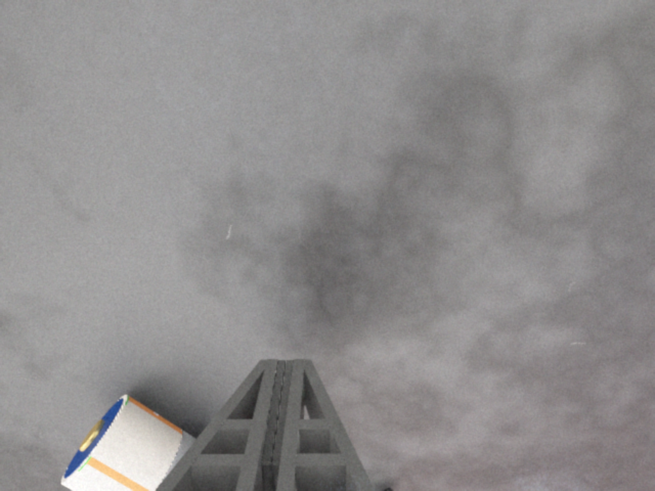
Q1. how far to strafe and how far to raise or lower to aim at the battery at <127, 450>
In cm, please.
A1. left by 4, down by 2

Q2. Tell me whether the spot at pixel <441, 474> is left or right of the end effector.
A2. right

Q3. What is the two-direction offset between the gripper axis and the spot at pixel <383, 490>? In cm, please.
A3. right by 3, down by 5

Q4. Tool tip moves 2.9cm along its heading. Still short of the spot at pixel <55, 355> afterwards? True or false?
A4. false

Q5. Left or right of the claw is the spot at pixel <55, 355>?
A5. left

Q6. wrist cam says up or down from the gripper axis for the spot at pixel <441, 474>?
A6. down

